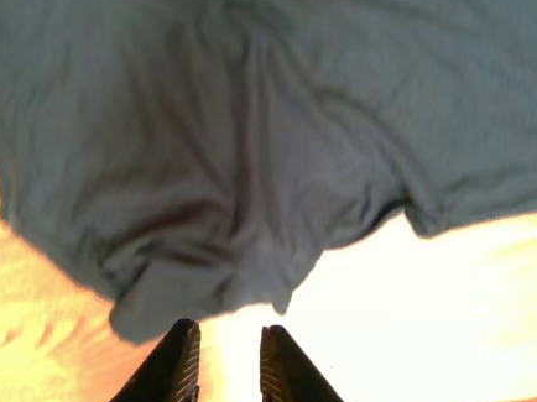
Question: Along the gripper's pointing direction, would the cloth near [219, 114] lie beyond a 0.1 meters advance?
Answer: Yes.

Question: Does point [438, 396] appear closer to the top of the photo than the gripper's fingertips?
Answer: No.

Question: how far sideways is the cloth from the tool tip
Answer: Left 0.009 meters.

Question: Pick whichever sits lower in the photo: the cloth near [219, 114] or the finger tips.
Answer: The finger tips.

